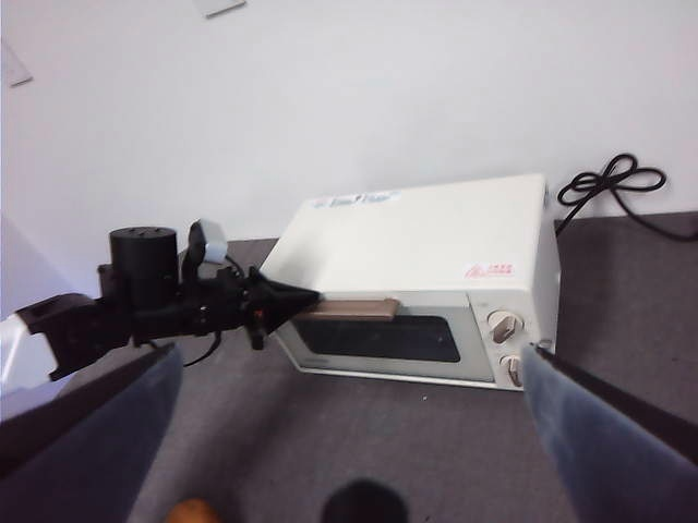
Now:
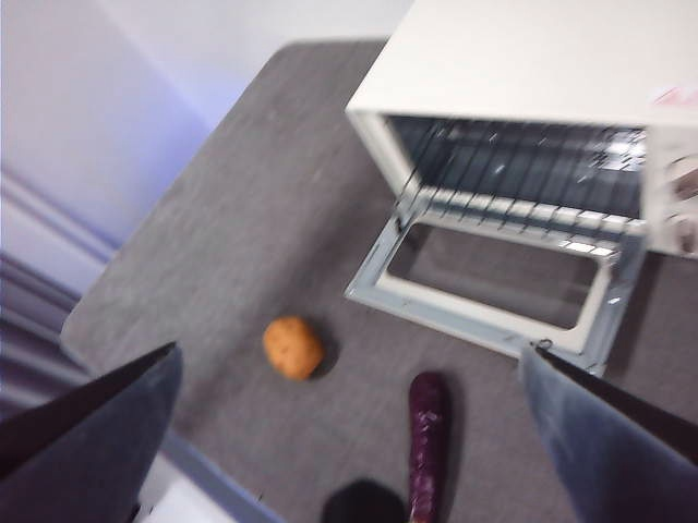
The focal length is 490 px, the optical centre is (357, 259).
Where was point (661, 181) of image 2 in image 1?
[485, 331]
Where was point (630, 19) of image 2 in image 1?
[445, 222]
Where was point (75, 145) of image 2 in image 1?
out of view
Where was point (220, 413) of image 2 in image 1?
out of view
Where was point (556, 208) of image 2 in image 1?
[423, 362]
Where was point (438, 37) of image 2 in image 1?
[316, 238]
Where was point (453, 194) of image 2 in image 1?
[341, 359]
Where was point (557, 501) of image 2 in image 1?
out of view
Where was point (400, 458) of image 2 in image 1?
out of view
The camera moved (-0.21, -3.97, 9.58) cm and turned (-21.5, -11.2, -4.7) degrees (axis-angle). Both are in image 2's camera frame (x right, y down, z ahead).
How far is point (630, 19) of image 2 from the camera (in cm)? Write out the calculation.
Match in image 1: (445, 222)
Lens distortion: small
Without the rotation = (445, 222) rotated by (21.5, 11.2, 4.7) degrees = (577, 26)
Shift in x = 577 − 630 = -53 px
Pixels from centre = 577 − 357 = 220 px
Depth = (focal length × move right − pixels from centre × move ahead) ÷ shift = (490 × (-0.21) − 220 × 9.58) ÷ (-53) = (-102.9 − 2107.6) ÷ (-53) = -2210.5 ÷ (-53) = 41.7 cm
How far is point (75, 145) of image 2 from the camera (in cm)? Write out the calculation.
Match in image 1: out of view, so can't triangulate
Estimated depth ≈ 135.3 cm
